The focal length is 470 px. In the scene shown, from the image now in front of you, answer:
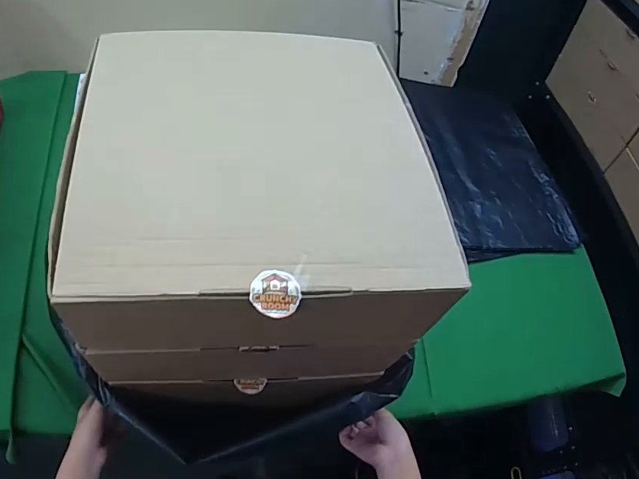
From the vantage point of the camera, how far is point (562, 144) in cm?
111.4

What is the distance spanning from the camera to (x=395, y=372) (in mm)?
530

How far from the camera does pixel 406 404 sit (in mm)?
703

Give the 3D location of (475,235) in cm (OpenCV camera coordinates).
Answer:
(32.6, -1.2, 93.3)

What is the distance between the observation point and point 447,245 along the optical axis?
0.361m

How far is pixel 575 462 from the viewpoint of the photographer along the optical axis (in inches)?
41.04

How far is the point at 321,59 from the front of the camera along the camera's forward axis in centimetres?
46.2

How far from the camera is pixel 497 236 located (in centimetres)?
96.1

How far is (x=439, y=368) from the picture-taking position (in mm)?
758

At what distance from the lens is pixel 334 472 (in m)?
1.177
